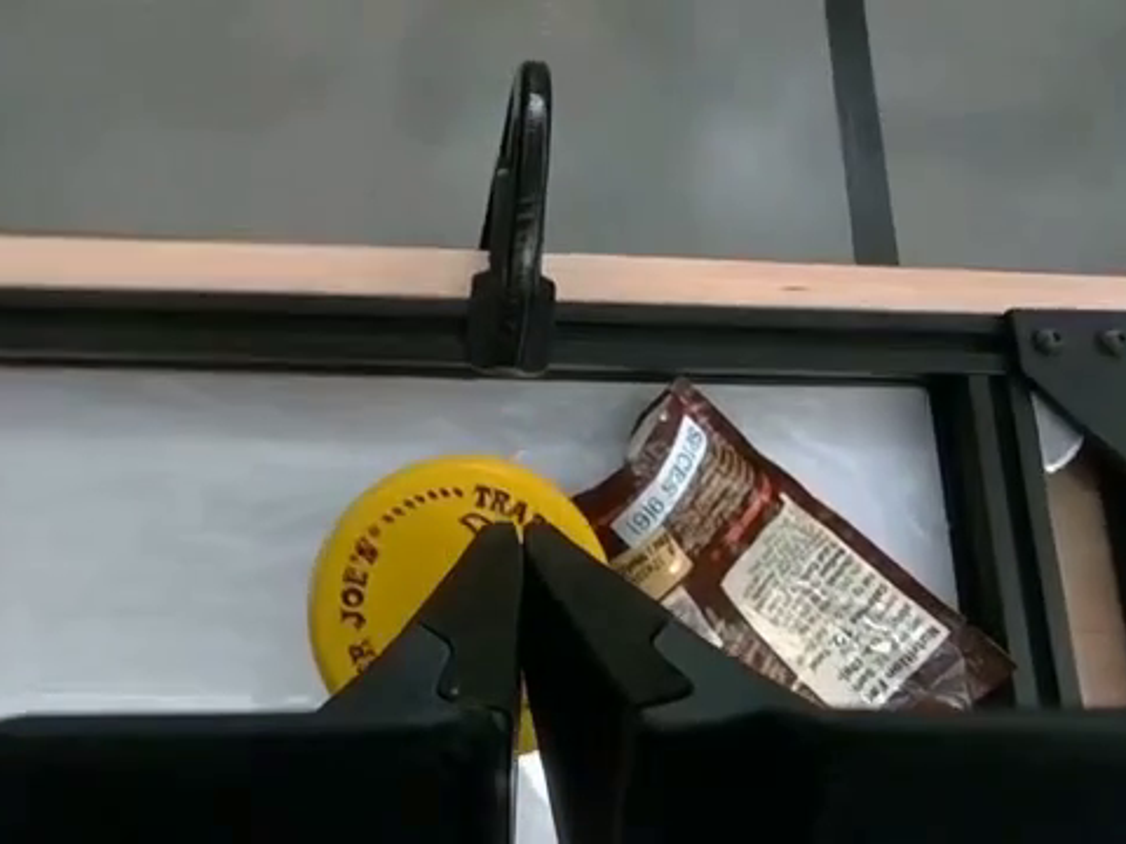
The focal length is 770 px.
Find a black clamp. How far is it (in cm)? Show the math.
Position in the image: (512, 212)
Opposite edges: (506, 371), (528, 62)
Size in pixels = √((528 - 506)² + (371 - 62)²) = 310 px
Real size ≈ 9.3 cm
Distance = focal length × real size / size in pixels = 770 × 9.3 / 310 = 23.1 cm
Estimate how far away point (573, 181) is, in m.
1.21
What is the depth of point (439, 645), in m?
0.07
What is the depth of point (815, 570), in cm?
22.8
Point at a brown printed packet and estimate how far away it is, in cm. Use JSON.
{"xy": [779, 577], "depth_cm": 22.4}
